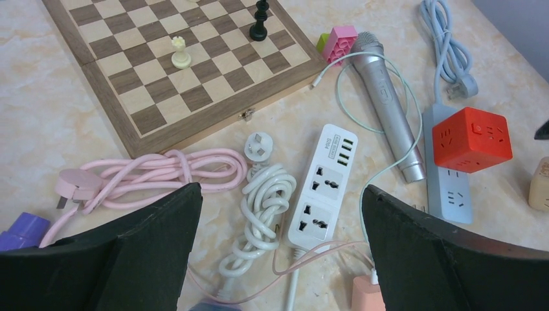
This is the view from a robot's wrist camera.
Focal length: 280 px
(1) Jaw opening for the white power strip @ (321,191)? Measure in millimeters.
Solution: To grasp the white power strip @ (321,191), the gripper must open about 51 mm.
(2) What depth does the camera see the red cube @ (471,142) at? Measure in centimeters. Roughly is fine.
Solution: The z-distance from the camera to the red cube @ (471,142) is 32 cm.
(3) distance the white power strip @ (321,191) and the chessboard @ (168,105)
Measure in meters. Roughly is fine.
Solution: A string stretched from the white power strip @ (321,191) to the chessboard @ (168,105) would measure 0.21 m.
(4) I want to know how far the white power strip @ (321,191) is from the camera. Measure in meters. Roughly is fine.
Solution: Measured from the camera, the white power strip @ (321,191) is 0.33 m away.
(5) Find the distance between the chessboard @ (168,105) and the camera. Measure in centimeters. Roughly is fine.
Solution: Measured from the camera, the chessboard @ (168,105) is 34 cm away.
